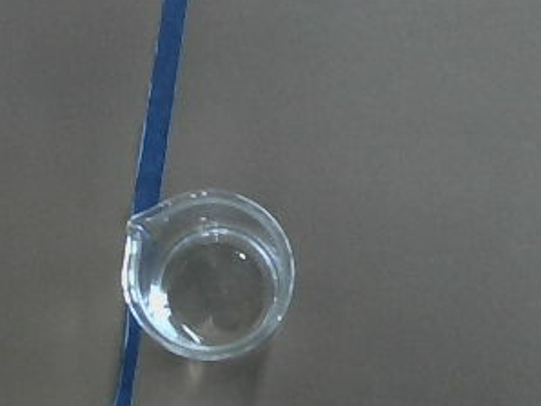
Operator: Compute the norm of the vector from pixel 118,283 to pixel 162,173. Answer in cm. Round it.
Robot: 4 cm
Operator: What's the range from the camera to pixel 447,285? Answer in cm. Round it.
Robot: 31 cm
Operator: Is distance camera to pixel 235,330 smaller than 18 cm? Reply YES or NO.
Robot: NO
